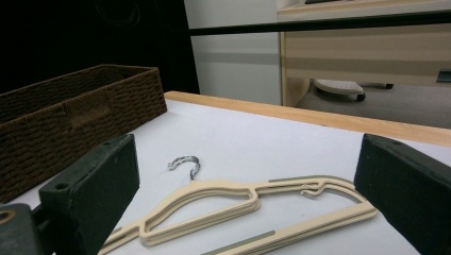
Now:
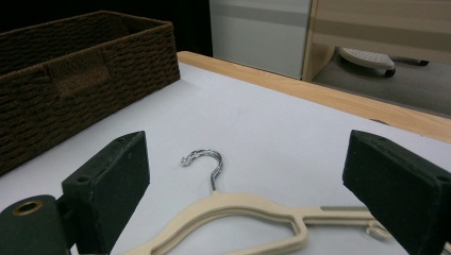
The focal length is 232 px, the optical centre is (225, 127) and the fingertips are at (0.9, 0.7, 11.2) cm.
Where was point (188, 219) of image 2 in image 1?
[173, 199]
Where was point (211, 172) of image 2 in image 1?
[190, 171]
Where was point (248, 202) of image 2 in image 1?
[216, 184]
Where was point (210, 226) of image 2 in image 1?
[189, 204]
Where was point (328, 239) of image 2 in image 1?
[273, 201]
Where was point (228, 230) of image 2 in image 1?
[202, 205]
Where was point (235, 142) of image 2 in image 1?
[210, 150]
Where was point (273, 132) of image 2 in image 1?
[240, 140]
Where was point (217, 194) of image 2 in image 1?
[194, 182]
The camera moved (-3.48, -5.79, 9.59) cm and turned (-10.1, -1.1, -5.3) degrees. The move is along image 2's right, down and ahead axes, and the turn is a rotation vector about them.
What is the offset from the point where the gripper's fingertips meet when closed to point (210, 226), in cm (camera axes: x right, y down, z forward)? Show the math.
Same point in image 1: (189, 204)
Lens distortion: small
Corrected for the turn = (189, 204) rotated by (10.1, 1.1, 5.3) degrees = (190, 157)
Parallax in y = 157 − 226 = -69 px
Pixels from centre = 157 − 127 = 30 px
Depth = (focal length × move down − pixels from centre × move ahead) ÷ parallax = (232 × (-5.79) − 30 × 9.59) ÷ (-69) = (-1343.28 − 287.7) ÷ (-69) = -1630.98 ÷ (-69) = 23.6 cm
Right of the camera = (x − centre x) × depth ÷ focal length = (210 − 225) × 23.6 ÷ 232 = -1.5 cm
Down from the camera = (y − centre y) × depth ÷ focal length = (226 − 127) × 23.6 ÷ 232 = 10.1 cm
Offset = (right, down, depth) − fingertips = (-1.5, 10.1, 23.6) − (0.9, 0.7, 11.2) = (-2.4, 9.4, 12.4) cm
Is that point where the fingertips would close? no
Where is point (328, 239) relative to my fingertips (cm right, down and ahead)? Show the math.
Same point in image 1: (273, 201)
Lens distortion: small
Corrected for the turn = (273, 201) rotated by (10.1, 1.1, 5.3) degrees = (271, 162)
Parallax in y = 162 − 239 = -77 px
Pixels from centre = 162 − 127 = 35 px
Depth = (focal length × move down − pixels from centre × move ahead) ÷ parallax = (232 × (-5.79) − 35 × 9.59) ÷ (-77) = (-1343.28 − 335.65) ÷ (-77) = -1678.93 ÷ (-77) = 21.8 cm
Right of the camera ≈ 9.8 cm
Down from the camera ≈ 10.7 cm
Offset = (right, down, depth) − fingertips = (9.8, 10.7, 21.8) − (0.9, 0.7, 11.2) = (8.9, 10.0, 10.6) cm
Is that point where the fingertips would close? no
